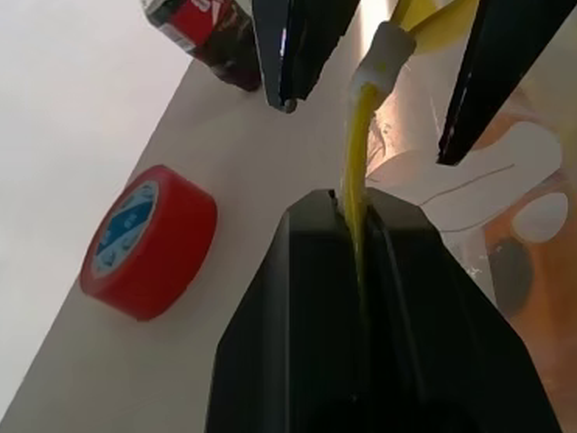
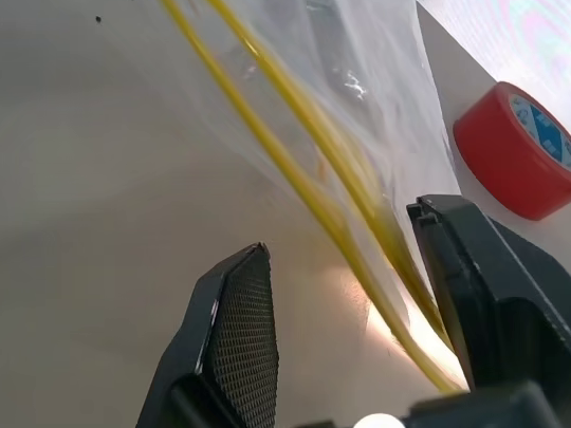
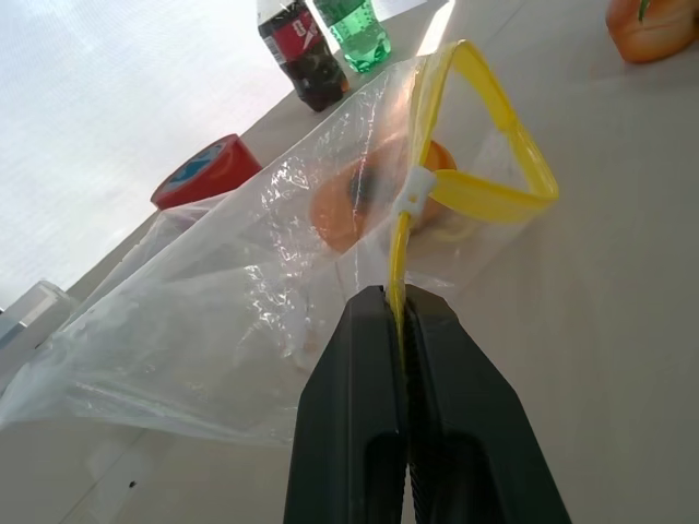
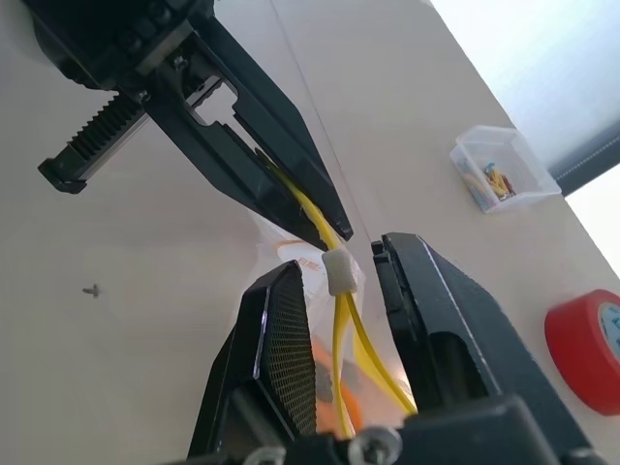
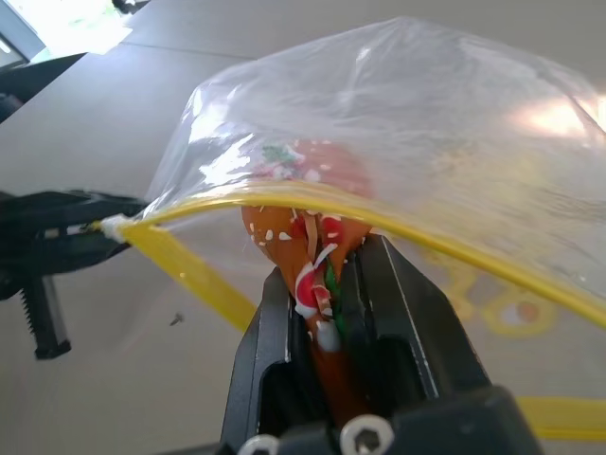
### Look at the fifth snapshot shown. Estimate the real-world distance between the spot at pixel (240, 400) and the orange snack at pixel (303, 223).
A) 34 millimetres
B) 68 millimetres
A)

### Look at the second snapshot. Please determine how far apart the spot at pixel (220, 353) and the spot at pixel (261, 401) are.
18 millimetres

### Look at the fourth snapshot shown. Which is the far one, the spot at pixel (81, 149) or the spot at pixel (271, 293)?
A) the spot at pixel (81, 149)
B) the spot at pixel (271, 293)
A)

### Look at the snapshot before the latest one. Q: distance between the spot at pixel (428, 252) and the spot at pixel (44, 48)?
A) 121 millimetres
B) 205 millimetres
A)

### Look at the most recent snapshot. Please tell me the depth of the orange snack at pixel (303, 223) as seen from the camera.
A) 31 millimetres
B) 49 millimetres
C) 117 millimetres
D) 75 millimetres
D)

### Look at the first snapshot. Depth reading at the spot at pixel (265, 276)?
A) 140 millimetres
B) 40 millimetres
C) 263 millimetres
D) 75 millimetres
D)

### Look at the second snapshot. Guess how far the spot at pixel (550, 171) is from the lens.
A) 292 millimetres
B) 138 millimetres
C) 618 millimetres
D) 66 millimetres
A)

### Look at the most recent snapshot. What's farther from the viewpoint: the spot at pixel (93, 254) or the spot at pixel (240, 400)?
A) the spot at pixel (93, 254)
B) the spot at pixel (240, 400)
A)

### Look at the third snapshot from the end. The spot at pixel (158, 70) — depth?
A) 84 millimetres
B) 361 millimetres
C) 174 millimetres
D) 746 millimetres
D)

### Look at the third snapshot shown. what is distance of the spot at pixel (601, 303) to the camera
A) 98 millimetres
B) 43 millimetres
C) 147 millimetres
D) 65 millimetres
C)

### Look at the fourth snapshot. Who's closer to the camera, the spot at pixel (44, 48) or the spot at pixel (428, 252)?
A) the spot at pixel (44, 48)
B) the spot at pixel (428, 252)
B)

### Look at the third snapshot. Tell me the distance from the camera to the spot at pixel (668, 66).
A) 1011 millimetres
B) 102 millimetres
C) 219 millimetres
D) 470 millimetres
C)

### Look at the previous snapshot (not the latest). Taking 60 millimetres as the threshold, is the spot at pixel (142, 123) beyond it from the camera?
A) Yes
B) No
A)

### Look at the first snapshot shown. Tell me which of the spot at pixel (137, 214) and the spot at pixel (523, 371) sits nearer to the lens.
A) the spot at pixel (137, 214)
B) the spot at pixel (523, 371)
B)

